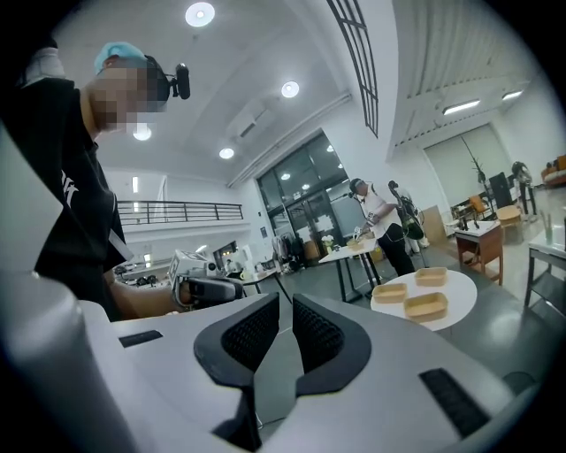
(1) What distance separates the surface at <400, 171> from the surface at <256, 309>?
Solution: Approximately 14.6 ft
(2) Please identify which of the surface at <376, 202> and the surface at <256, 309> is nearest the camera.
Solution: The surface at <256, 309>
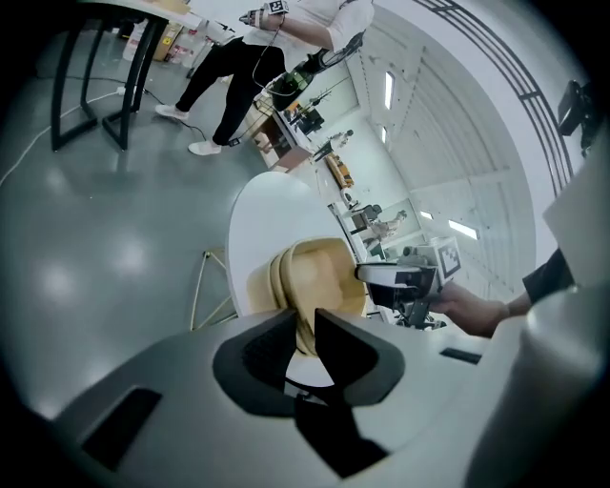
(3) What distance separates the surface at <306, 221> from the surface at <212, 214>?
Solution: Approximately 2.6 ft
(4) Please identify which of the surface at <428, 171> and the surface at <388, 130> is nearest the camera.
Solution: The surface at <428, 171>
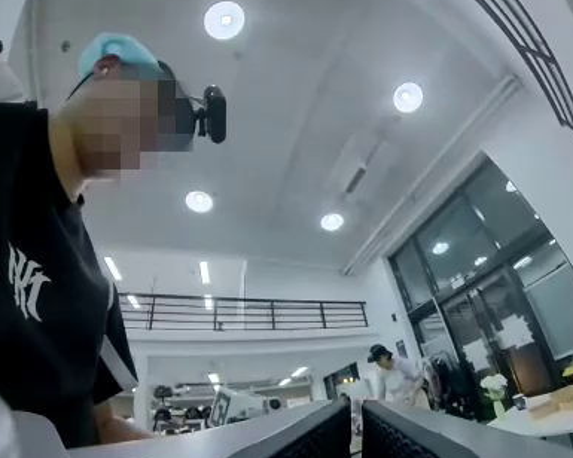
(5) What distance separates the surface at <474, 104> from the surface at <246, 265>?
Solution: Approximately 19.9 ft
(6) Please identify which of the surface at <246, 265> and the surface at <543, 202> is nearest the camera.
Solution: The surface at <543, 202>
